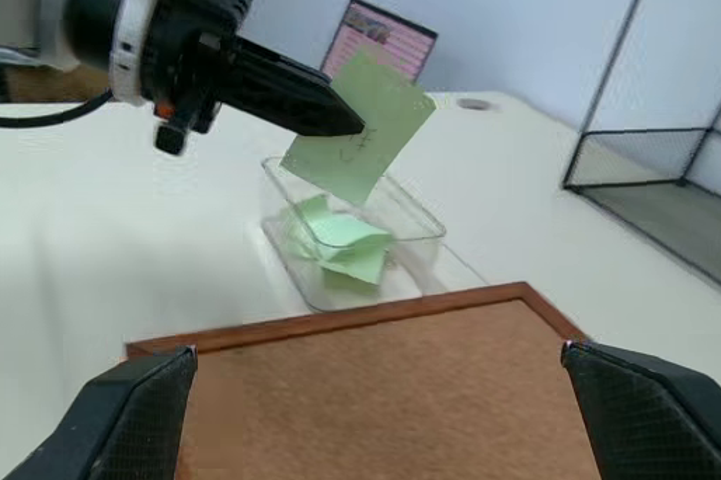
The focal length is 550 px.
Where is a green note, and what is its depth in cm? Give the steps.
Position in the image: (342, 164)
Edge pixels: (316, 184), (400, 73)
Size in the image = sqrt((400 - 316)**2 + (184 - 73)**2) = 139 px
Physical size ~ 6.9 cm
Depth = focal length * physical size / size in the image = 550 * 6.9 / 139 = 27.3 cm
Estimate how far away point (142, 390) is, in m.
0.076
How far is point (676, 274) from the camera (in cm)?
45.9
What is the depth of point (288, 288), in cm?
39.8
